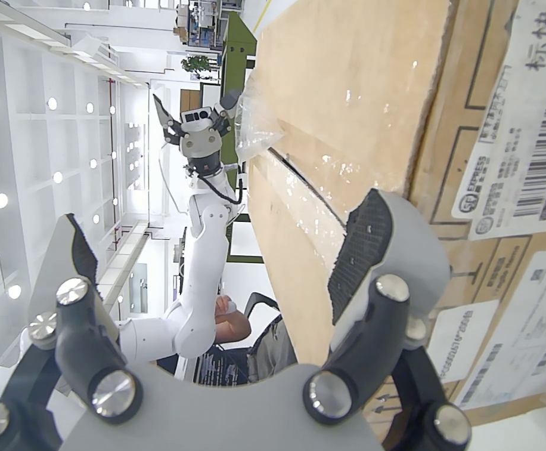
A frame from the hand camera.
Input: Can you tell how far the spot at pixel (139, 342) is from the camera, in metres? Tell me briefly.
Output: About 0.55 m from the camera.
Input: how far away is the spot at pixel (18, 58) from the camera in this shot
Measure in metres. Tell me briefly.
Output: About 3.68 m.
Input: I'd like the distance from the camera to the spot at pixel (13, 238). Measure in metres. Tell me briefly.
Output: 4.02 m.
